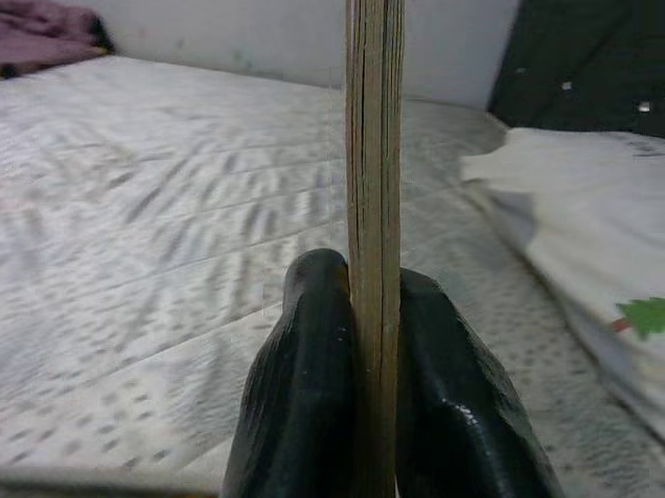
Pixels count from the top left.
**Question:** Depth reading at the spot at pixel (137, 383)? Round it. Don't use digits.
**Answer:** Thirty-one centimetres.

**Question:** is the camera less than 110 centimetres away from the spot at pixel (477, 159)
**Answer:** Yes.

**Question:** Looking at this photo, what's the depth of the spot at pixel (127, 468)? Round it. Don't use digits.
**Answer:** Twenty-six centimetres.

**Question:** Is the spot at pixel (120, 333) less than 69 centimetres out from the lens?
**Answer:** Yes.

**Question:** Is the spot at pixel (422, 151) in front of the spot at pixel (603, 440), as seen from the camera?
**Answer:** No.

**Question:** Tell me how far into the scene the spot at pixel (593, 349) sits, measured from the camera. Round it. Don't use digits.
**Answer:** Forty centimetres.

